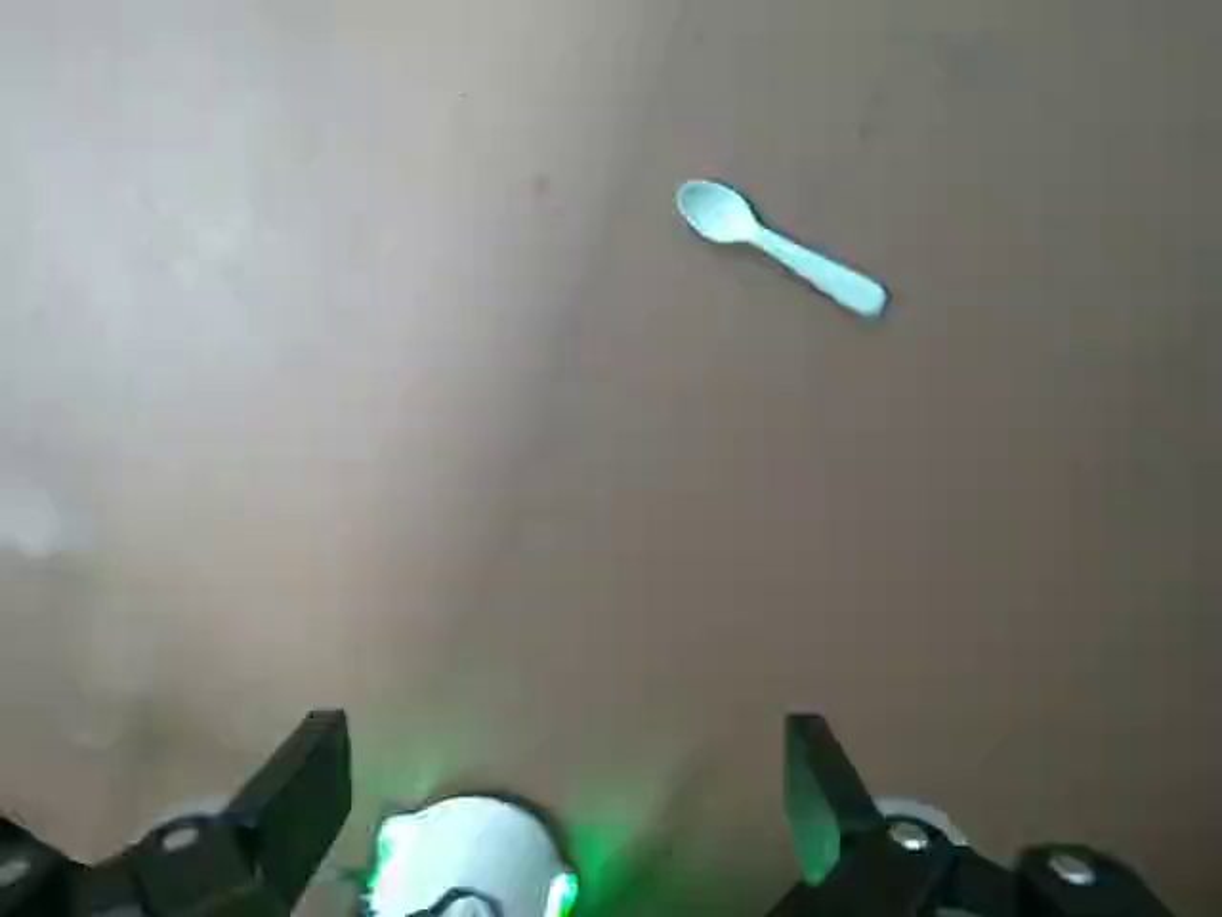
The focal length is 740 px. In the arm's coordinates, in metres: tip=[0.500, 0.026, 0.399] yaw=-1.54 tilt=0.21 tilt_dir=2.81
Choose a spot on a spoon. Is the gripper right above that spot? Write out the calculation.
Spoon: at (715, 209)
Spot straight below the gripper: (645, 365)
Gap right in the image ≈ 0.046 m
Gap up in the image ≈ 0.108 m
Image right, in the arm's axes = (cos(yaw), sin(yaw)) = (cos(-1.54), sin(-1.54)) = (0.031, -1.000)
Image up, in the arm's axes = (-sin(yaw), cos(yaw)) = (1.000, 0.031)
Move = gap right × image right + gap up × image up = 0.046 × (0.031, -1.000) + 0.108 × (1.000, 0.031) = (0.109, -0.043) m
Goal = tip + move = (0.500, 0.026) + (0.109, -0.043) = (0.609, -0.017) m
Length of the move = √(0.109² + (-0.043)²) = 0.117 m
Lined up (within 0.02 m)? 0.117 ≥ 0.02, so no
